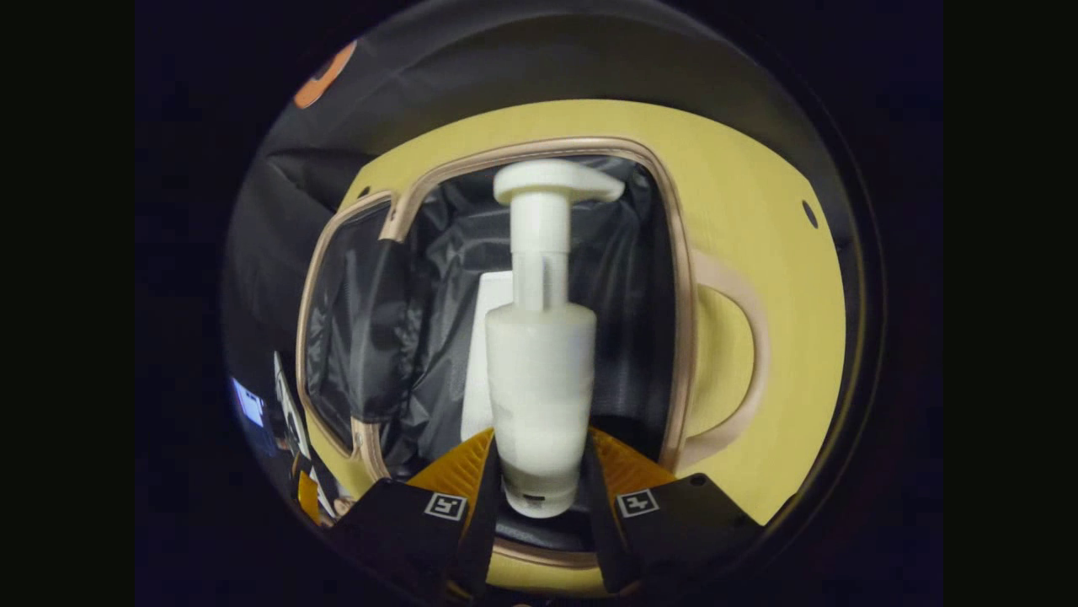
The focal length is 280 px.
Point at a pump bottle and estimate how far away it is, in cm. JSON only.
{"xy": [539, 379], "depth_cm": 9.2}
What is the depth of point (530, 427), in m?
0.097
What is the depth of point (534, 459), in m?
0.102
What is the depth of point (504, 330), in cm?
9.2
